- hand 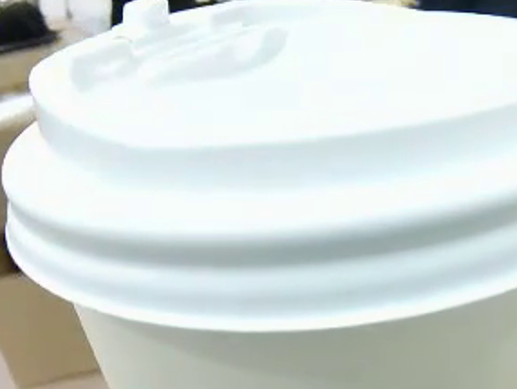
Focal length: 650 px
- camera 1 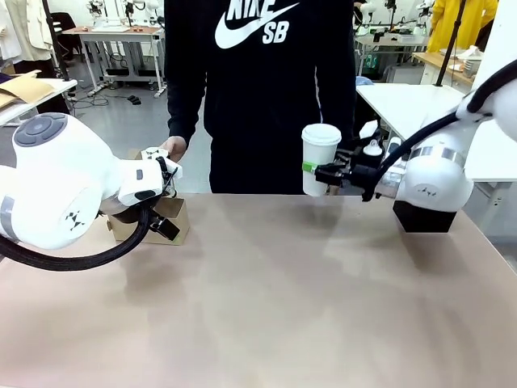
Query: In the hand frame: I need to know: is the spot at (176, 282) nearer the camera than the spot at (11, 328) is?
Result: Yes
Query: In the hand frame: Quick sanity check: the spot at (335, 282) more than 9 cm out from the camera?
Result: No
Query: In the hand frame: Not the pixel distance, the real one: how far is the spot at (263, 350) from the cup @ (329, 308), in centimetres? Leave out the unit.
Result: 1.1
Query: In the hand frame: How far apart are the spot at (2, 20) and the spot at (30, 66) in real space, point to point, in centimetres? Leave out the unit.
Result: 166.6
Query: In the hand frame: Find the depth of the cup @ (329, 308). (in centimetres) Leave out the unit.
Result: 5.9
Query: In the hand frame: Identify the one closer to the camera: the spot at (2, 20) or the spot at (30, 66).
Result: spot at (30, 66)
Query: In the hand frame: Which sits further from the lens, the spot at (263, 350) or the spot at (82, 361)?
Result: spot at (82, 361)
